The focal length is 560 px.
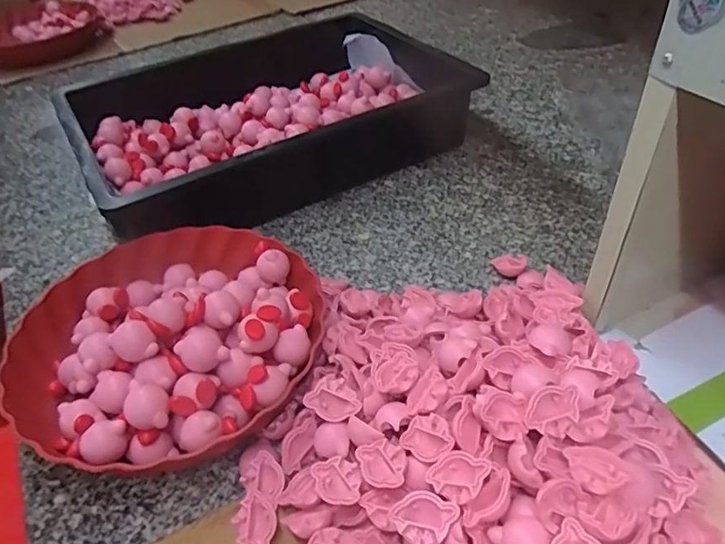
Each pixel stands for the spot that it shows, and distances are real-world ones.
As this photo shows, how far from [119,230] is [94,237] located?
0.304 ft

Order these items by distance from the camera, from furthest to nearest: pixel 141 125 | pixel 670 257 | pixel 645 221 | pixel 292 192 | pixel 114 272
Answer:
1. pixel 141 125
2. pixel 292 192
3. pixel 114 272
4. pixel 670 257
5. pixel 645 221

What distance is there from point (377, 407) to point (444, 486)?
0.07 m

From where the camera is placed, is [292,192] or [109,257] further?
[292,192]

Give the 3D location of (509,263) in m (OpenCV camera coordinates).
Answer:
(0.136, -0.008, 0.517)

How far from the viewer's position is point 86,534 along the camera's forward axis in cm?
36.6

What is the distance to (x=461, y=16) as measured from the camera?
102.5 cm

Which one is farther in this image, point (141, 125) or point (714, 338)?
point (141, 125)

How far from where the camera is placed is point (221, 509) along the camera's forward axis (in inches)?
14.58

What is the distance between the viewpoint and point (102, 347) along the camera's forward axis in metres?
0.39

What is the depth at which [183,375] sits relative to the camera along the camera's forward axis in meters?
0.39

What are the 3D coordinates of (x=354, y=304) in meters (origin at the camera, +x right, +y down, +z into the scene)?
(-0.007, 0.027, 0.477)

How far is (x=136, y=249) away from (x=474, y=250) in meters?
0.32

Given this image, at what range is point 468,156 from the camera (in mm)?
674

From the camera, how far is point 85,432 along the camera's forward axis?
36.6 centimetres

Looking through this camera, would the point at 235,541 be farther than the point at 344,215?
No

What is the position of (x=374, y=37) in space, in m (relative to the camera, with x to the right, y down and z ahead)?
(0.017, -0.321, 0.764)

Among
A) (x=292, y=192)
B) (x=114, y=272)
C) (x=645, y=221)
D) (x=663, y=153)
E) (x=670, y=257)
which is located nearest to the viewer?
(x=663, y=153)

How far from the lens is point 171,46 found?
0.99 metres

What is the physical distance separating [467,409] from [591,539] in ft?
0.31

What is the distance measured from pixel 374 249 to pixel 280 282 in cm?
11.7

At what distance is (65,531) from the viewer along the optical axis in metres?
0.37

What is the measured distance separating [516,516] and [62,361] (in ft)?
1.15
